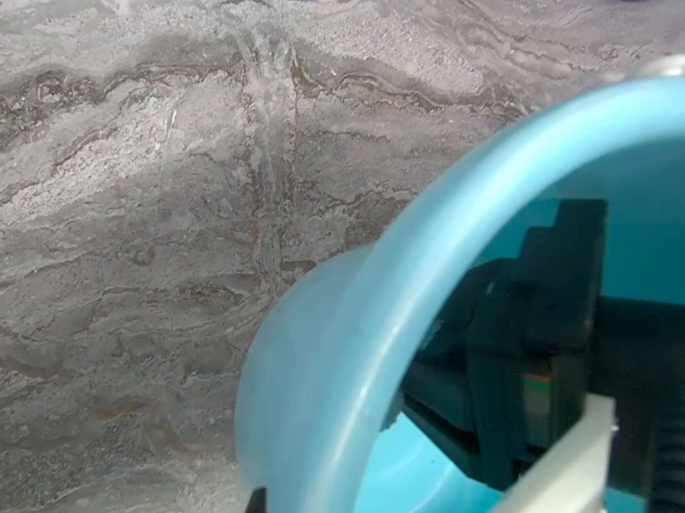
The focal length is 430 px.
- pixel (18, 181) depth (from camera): 25 centimetres.
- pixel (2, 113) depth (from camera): 25 centimetres.
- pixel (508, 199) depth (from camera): 8 centimetres.
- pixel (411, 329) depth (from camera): 7 centimetres.
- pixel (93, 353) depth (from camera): 23 centimetres.
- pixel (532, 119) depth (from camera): 8 centimetres.
